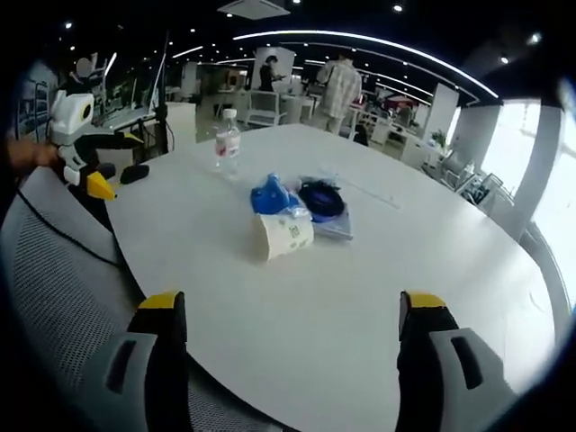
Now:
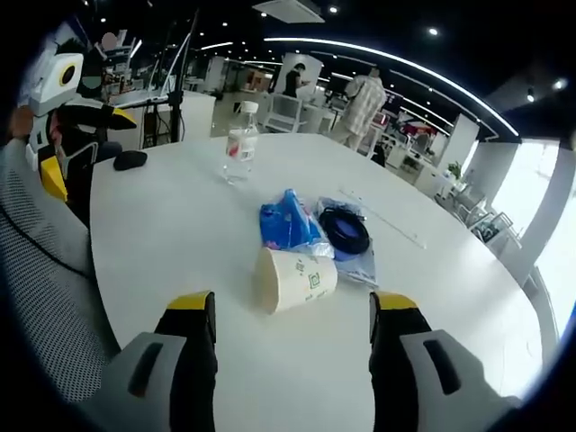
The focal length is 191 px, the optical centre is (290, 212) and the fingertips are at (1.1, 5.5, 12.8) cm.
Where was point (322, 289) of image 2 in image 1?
[303, 238]
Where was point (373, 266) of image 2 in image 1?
[349, 223]
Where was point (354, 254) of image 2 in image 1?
[330, 216]
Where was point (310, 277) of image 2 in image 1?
[290, 229]
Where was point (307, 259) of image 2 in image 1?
[288, 218]
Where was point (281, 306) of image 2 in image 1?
[271, 255]
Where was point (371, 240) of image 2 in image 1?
[345, 204]
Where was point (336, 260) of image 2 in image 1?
[314, 221]
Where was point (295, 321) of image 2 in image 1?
[286, 267]
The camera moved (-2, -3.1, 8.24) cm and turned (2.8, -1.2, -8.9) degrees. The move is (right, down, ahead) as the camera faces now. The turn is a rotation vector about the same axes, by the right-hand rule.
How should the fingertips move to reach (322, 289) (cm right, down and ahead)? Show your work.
Match in image 1: (303, 238)
Lens distortion: too large to triangulate
Depth ≈ 20.4 cm
Right of the camera ≈ 3.7 cm
Down from the camera ≈ 8.8 cm
Offset = (right, down, depth) − fingertips = (3.7, 8.8, 20.4) − (1.1, 5.5, 12.8) = (2.6, 3.3, 7.6) cm
Between the fingers? no
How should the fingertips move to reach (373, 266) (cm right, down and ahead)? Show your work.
Match in image 1: (349, 223)
Lens distortion: too large to triangulate
Depth ≈ 29.0 cm
Right of the camera ≈ 14.0 cm
Down from the camera ≈ 9.1 cm
Offset = (right, down, depth) − fingertips = (14.0, 9.1, 29.0) − (1.1, 5.5, 12.8) = (12.9, 3.6, 16.2) cm
Between the fingers? no
